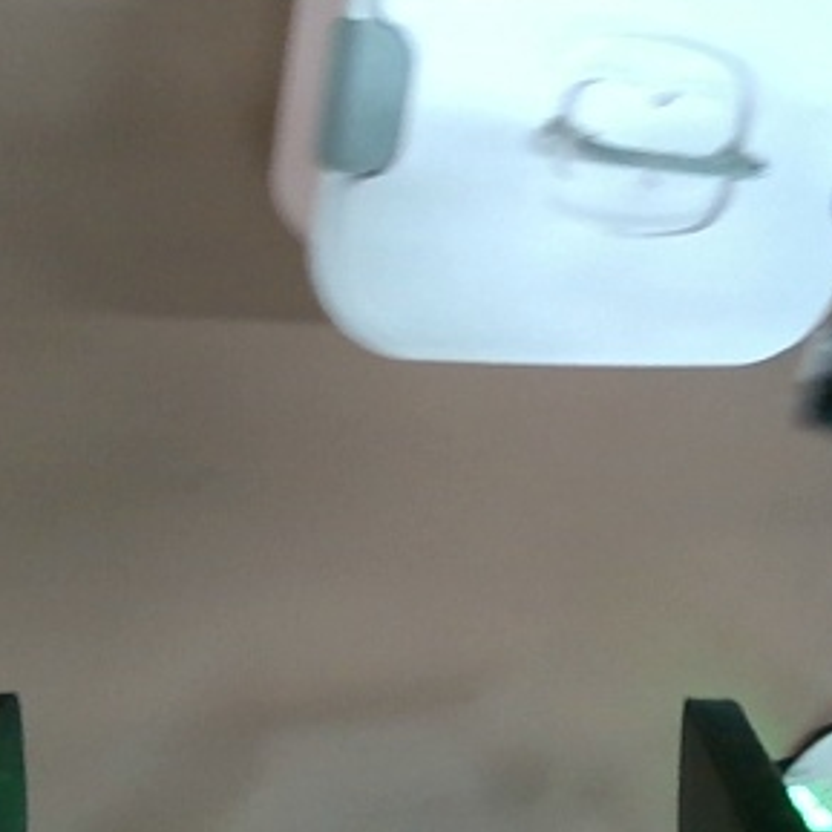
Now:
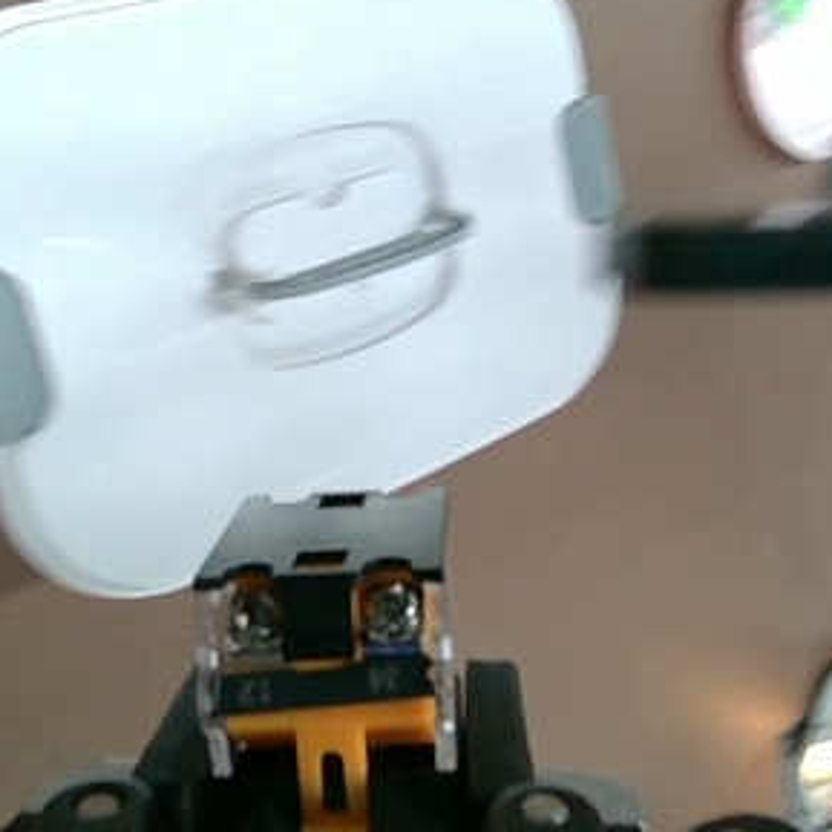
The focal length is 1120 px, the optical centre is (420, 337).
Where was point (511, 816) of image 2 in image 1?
on the gripper
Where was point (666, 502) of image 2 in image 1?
[761, 510]
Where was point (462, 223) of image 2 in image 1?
[751, 166]
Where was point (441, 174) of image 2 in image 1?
[750, 121]
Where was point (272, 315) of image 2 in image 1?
[576, 173]
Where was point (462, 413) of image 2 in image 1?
[676, 328]
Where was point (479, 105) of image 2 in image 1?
[807, 78]
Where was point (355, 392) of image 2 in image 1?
[608, 268]
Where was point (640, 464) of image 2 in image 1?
[756, 466]
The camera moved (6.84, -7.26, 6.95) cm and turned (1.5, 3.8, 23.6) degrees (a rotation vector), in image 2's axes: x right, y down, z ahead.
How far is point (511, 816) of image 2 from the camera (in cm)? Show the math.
Match in image 1: it moves with the camera, so can't triangulate
Depth ≈ 11.7 cm
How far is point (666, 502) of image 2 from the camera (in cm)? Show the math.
Match in image 1: (761, 510)
Lens distortion: small
Without the rotation = (761, 510) rotated by (-1.5, -3.8, -23.6) degrees = (730, 402)
Disparity in y = 402 − 502 = -100 px
Pixels from centre = 402 − 337 = 65 px
Depth = (focal length × move down − pixels from centre × move ahead) ÷ disparity = (1120 × (-7.26) − 65 × 6.95) ÷ (-100) = (-8131.2 − 451.75) ÷ (-100) = -8582.95 ÷ (-100) = 85.8 cm
